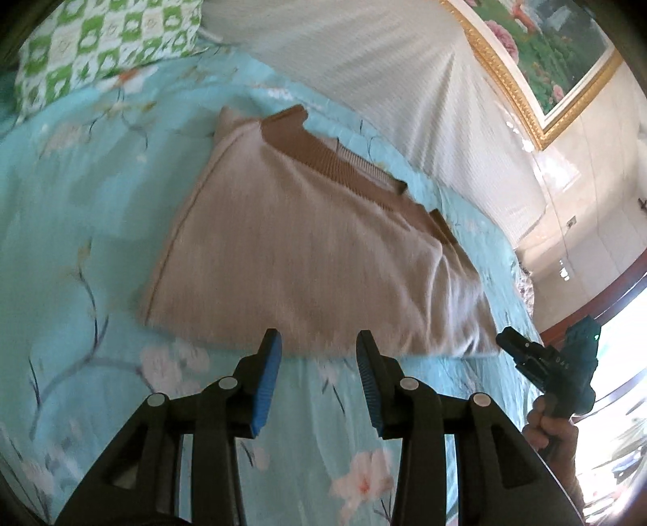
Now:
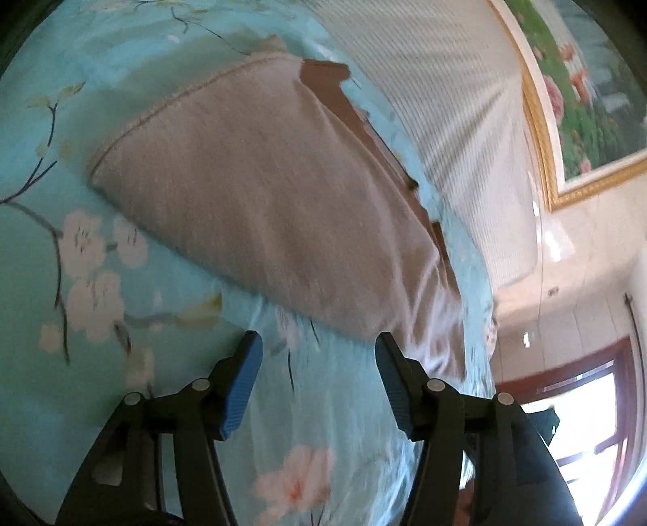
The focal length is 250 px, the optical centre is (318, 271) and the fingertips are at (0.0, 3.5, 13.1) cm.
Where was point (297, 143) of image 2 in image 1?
[286, 221]
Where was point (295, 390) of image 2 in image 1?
[346, 413]
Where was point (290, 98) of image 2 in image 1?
[265, 182]
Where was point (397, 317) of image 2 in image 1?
[412, 330]
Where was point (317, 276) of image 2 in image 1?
[336, 328]
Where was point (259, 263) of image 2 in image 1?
[291, 339]
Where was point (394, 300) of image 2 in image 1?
[405, 318]
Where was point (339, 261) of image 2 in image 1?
[348, 306]
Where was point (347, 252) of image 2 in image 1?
[354, 295]
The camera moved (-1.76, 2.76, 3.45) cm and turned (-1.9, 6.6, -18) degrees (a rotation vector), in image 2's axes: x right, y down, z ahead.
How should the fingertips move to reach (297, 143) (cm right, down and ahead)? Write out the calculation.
In image 1: (286, 221)
Lens distortion: too large to triangulate
Depth by eye ≈ 15.1 cm
Right of the camera ≈ -1.4 cm
Down from the camera ≈ -8.5 cm
Offset = (right, down, depth) - fingertips = (-1.4, -8.5, 15.1) - (0.0, 3.5, 13.1) = (-1.4, -12.0, 2.0) cm
Between the fingers? no
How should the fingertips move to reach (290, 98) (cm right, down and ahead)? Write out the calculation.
In image 1: (265, 182)
Lens distortion: too large to triangulate
Depth by eye ≈ 15.4 cm
Right of the camera ≈ -2.2 cm
Down from the camera ≈ -13.0 cm
Offset = (right, down, depth) - fingertips = (-2.2, -13.0, 15.4) - (0.0, 3.5, 13.1) = (-2.2, -16.5, 2.3) cm
Between the fingers? no
